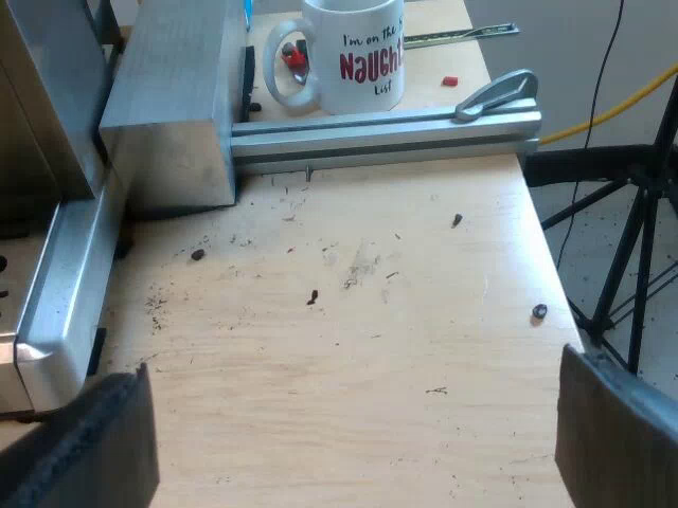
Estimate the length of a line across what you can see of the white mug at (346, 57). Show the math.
True size ≈ 11.6 cm
Endpoints: (264, 57), (403, 57)
Size in the image = 403 − 264 = 139 px
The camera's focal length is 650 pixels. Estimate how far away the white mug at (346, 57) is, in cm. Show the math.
Distance from the camera = focal length × true size / size in the image = 650 × 11.6 / 139 = 54.2 cm
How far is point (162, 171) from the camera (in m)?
0.464
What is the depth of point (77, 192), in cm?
42.4
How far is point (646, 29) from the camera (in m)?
1.281
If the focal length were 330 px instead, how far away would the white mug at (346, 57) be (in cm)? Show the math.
Distance from the camera = focal length × true size / size in the image = 330 × 11.6 / 139 = 27.5 cm
